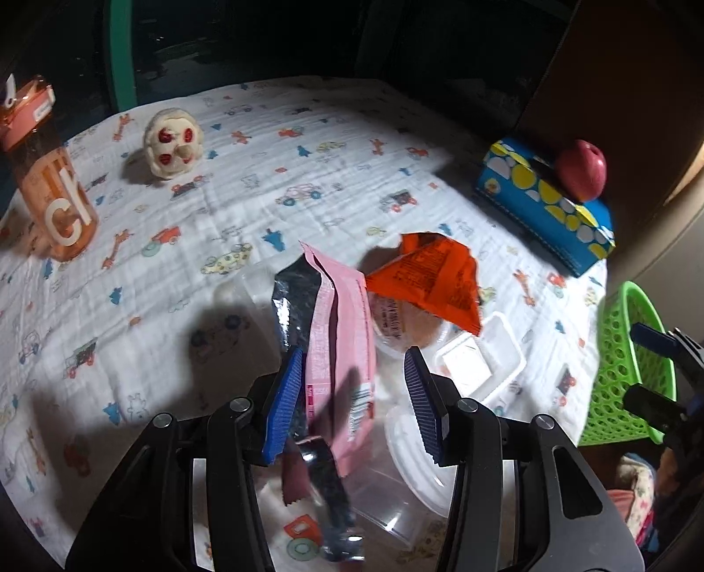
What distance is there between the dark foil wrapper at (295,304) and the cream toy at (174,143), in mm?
263 mm.

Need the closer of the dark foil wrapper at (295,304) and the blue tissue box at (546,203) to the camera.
The dark foil wrapper.

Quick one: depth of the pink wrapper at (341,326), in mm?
125 mm.

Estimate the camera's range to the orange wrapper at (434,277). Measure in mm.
180 mm.

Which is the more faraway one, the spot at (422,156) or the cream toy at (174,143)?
The spot at (422,156).

